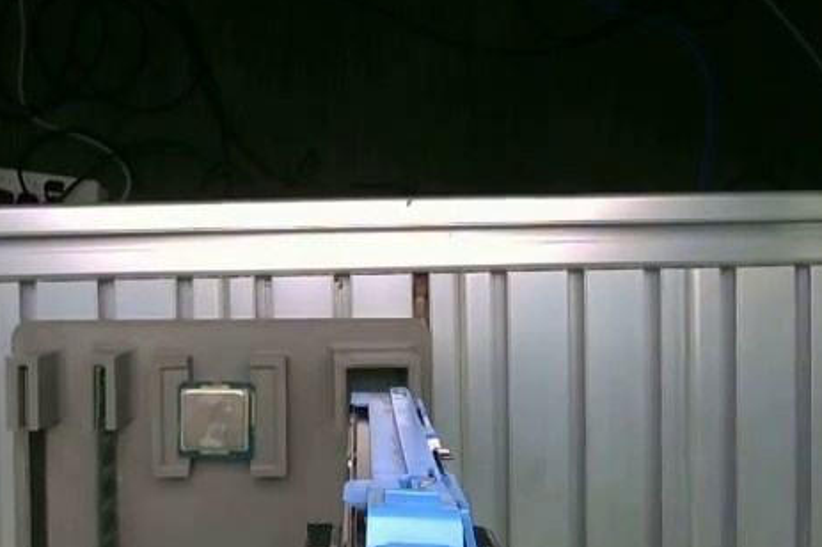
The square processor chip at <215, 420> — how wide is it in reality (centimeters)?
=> Around 3.4cm across.
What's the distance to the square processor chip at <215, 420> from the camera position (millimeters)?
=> Maybe 337mm.
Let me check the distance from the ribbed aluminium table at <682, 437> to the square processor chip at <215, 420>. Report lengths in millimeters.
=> Estimated: 240mm.
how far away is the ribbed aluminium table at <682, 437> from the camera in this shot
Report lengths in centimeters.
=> Somewhere near 36.5cm.
